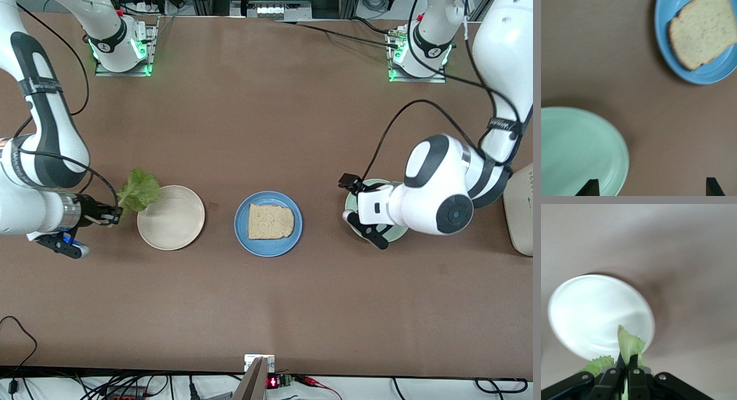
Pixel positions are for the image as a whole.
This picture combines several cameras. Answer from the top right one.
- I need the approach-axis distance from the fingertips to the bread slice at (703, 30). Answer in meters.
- About 0.158 m, forward only.
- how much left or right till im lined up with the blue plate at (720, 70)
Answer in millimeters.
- Around 115 mm to the right.
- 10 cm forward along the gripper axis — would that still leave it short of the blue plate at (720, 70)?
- yes
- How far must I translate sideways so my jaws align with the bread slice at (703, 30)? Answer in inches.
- My estimate is 3.0 in to the right.
